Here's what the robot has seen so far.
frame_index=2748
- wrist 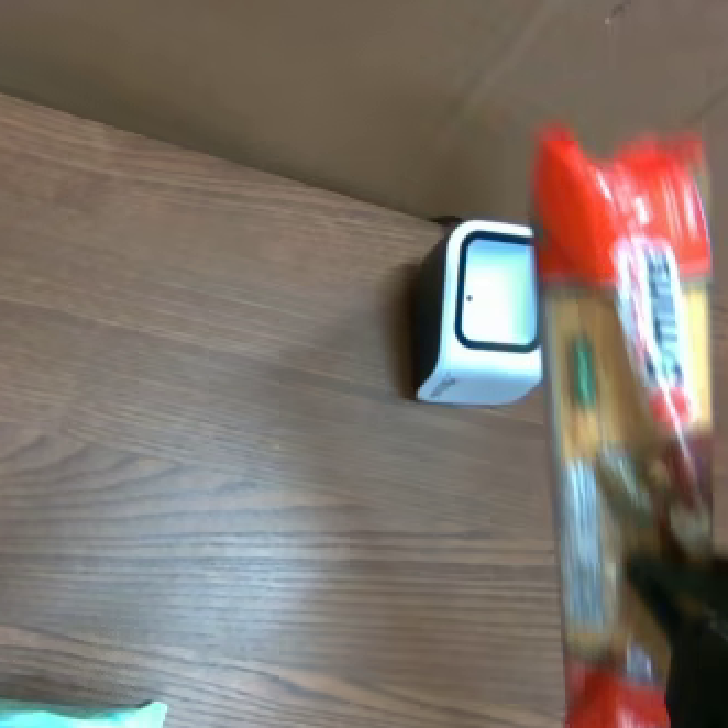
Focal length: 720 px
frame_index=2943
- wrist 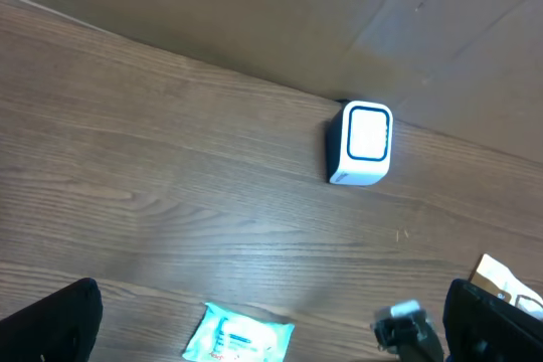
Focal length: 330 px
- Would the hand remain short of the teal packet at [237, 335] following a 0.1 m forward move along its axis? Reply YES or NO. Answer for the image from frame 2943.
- YES.
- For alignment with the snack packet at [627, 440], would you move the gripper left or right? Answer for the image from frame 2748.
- Right for the snack packet at [627, 440].
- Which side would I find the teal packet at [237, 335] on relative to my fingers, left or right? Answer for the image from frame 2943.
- Left.
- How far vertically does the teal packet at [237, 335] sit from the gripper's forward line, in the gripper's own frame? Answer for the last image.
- 0.320 m down.
